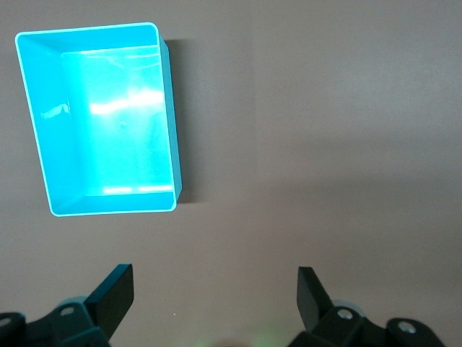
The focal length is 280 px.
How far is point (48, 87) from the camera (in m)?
0.524
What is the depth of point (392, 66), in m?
0.545
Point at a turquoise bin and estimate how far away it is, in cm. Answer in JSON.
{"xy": [108, 122], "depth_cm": 58.3}
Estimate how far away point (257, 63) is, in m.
0.551
